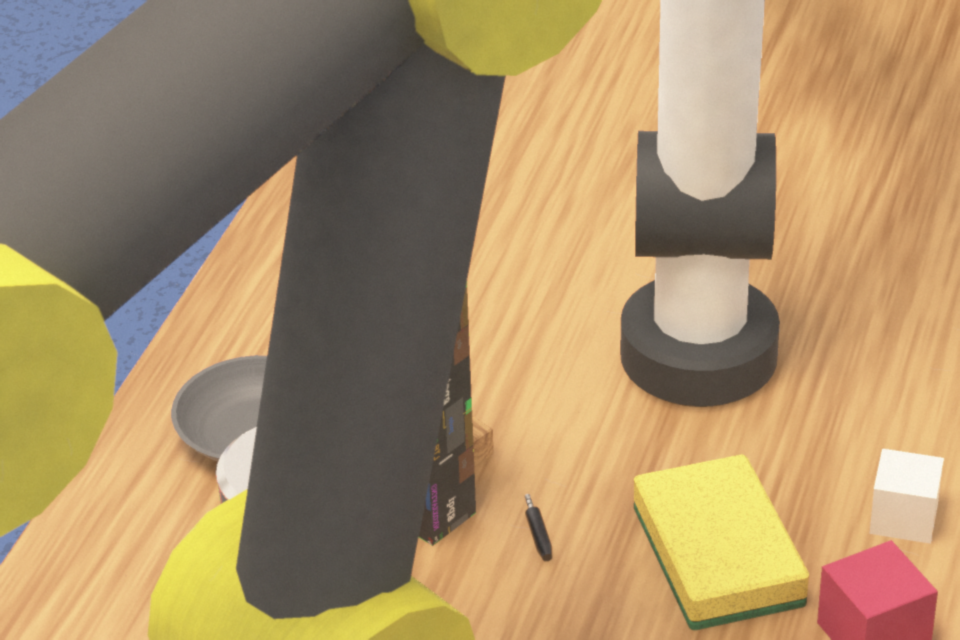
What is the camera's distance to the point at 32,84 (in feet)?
10.123

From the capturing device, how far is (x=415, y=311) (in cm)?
97.2

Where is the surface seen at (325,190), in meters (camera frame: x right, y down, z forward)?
(-0.061, -0.051, 0.953)

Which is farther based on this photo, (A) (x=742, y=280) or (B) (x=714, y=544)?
(A) (x=742, y=280)

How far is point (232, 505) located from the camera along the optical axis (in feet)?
3.571

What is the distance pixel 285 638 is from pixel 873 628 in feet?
1.119

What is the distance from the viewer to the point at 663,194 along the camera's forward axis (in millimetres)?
1338

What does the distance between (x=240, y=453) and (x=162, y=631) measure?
0.525 ft

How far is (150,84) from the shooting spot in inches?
33.14

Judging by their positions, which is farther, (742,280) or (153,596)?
(742,280)

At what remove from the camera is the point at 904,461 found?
1.321 meters

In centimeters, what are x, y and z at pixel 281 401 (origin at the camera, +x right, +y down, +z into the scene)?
(-8.3, 3.4, 100.3)

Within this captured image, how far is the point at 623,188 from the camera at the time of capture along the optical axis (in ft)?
5.212

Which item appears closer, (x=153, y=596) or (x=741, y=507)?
(x=153, y=596)

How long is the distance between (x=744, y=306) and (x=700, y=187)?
4.19 inches

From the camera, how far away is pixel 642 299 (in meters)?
1.438

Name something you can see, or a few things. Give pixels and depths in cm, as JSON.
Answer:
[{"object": "block", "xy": [906, 496], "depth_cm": 130.2}, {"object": "sponge", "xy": [720, 542], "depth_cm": 128.7}]

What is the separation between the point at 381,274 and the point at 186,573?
196 mm
